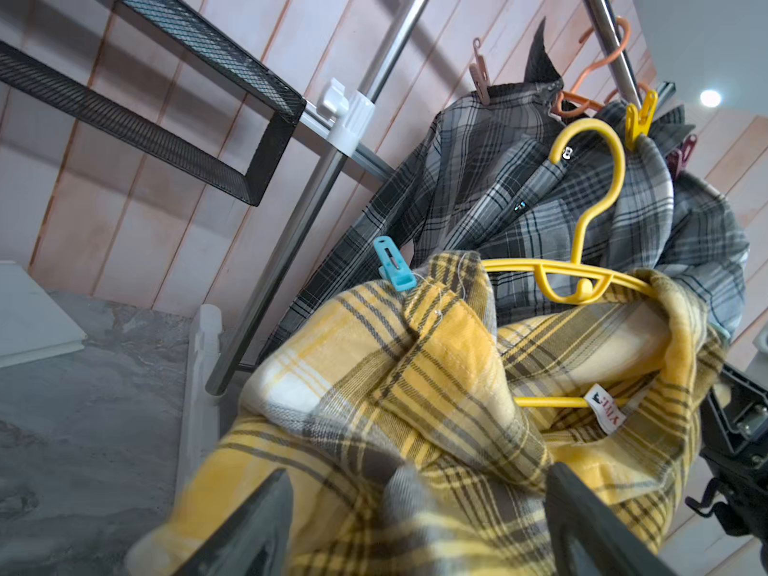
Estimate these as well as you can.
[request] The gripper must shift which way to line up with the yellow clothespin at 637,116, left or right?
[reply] Right.
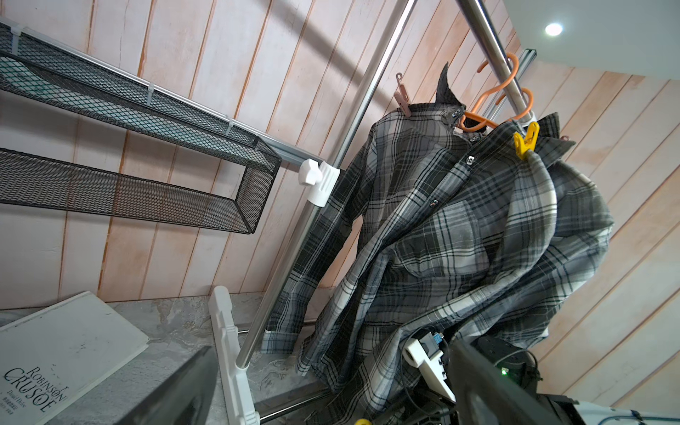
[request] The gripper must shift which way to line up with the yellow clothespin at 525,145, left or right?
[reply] Right.
